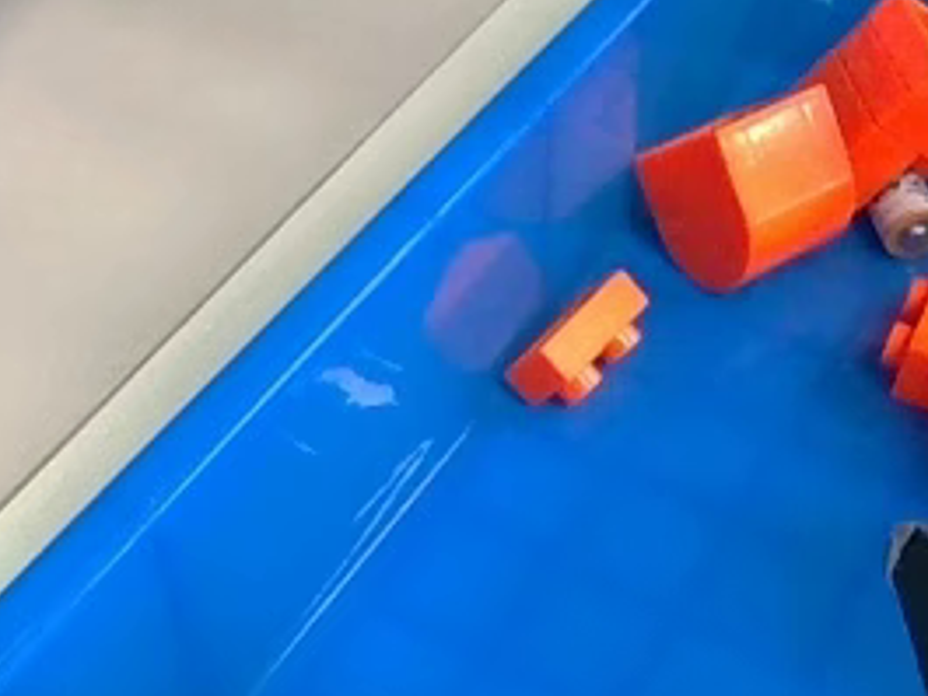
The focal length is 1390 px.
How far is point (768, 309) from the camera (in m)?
0.28
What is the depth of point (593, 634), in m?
0.23
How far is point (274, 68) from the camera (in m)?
0.35
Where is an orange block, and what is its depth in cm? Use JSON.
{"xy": [754, 190], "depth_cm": 26.5}
